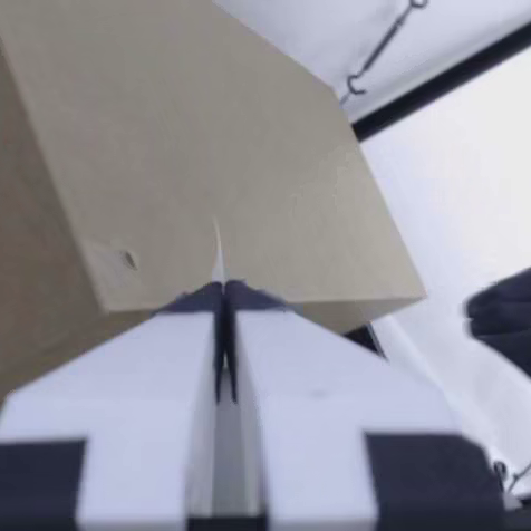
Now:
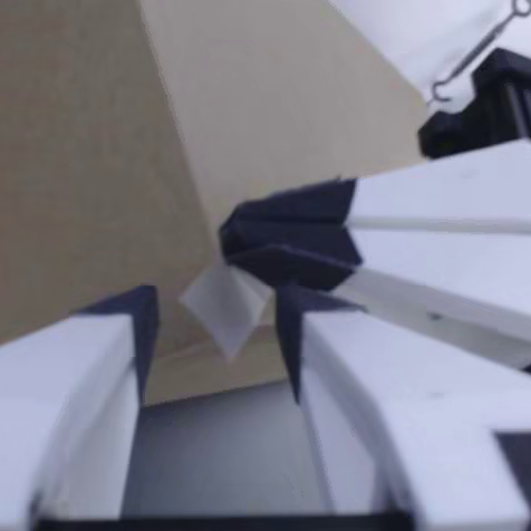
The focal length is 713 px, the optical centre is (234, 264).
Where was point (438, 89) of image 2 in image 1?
[353, 82]
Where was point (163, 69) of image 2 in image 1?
[20, 81]
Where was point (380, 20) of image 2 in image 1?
[284, 19]
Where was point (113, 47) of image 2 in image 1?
out of view
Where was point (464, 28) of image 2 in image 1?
[367, 22]
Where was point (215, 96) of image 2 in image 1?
[79, 102]
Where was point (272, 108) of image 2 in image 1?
[146, 110]
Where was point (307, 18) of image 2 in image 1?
[193, 23]
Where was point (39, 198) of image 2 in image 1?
out of view
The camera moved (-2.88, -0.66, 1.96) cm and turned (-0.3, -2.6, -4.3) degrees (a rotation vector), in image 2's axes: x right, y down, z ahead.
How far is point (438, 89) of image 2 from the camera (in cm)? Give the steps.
Same point in image 1: (353, 82)
Lens distortion: small
Without the rotation = (353, 82) rotated by (0.3, 2.6, 4.3) degrees = (400, 87)
Shift in x = 400 - 438 = -38 px
Pixels from centre = 400 - 234 = 166 px
Depth = (focal length · move right - pixels from centre · move ahead) / shift = (713 · (-2.88) - 166 · 1.96) / (-38) = (-2053.44 - 325.36) / (-38) = -2378.8 / (-38) = 62.6 cm
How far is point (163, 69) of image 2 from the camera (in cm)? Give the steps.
Same point in image 1: (20, 81)
Lens distortion: small
Without the rotation = (20, 81) rotated by (0.3, 2.6, 4.3) degrees = (69, 65)
Shift in x = 69 - 163 = -94 px
Pixels from centre = 69 - 234 = -165 px
Depth = (focal length · move right - pixels from centre · move ahead) / shift = (713 · (-2.88) - (-165) · 1.96) / (-94) = (-2053.44 - (-323.4)) / (-94) = -1730.04 / (-94) = 18.4 cm
